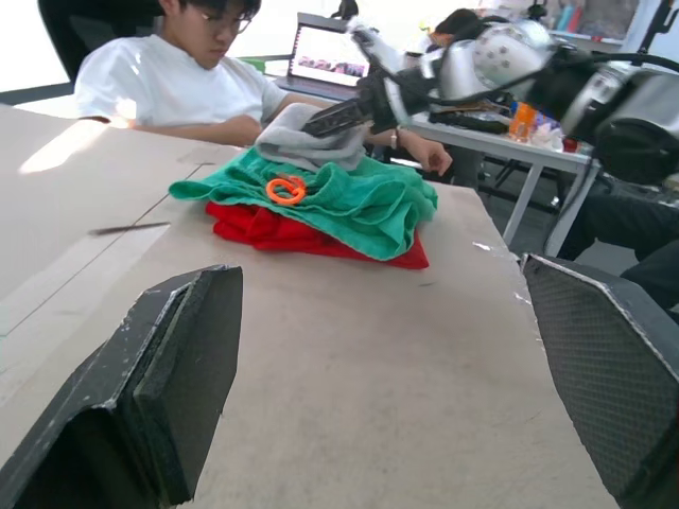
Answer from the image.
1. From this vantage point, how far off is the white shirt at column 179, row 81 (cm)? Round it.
88 cm
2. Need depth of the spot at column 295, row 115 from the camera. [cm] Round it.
46 cm
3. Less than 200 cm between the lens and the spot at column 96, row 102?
yes
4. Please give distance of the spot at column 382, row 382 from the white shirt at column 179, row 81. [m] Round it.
0.83 m
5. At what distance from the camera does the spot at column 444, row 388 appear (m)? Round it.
0.27 m
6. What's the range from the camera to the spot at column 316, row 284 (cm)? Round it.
36 cm
